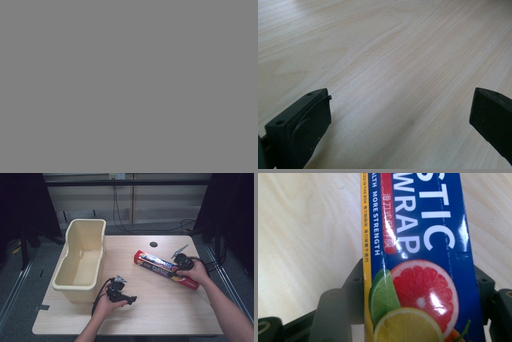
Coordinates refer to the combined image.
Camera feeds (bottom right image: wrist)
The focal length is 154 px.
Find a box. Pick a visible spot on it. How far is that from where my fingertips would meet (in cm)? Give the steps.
Where the fingertips would meet: at (411, 266), depth ≈ 11.2 cm
Box: at (419, 236), depth ≈ 6.2 cm
Ahead = object depth - fingertip depth = 6.2 - 11.2 = -5.0 cm
Right of the fingertips ≈ -0.1 cm
Down from the fingertips ≈ -1.5 cm
Straight-line distance = sqrt(ahead^2 + right^2 + down^2) = sqrt((-5.0)^2 + (-0.1)^2 + (-1.5)^2) = 5.2 cm
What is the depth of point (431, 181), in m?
0.067
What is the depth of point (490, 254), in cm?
12.7
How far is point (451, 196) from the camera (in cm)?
6.6
